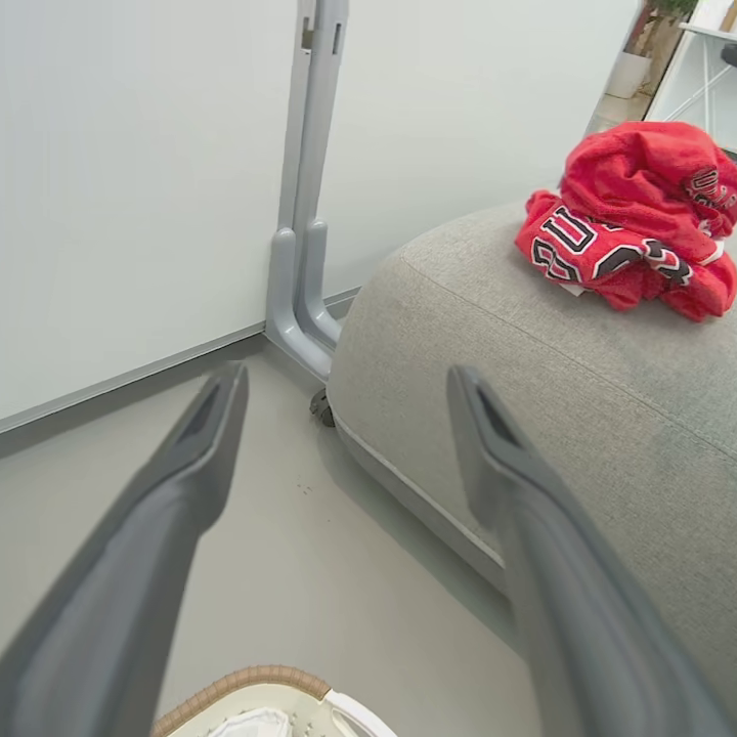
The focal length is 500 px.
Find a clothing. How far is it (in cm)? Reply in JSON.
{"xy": [621, 236], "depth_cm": 41.1}
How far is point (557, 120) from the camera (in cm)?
111.0
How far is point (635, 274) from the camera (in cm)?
43.0
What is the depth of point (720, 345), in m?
0.428
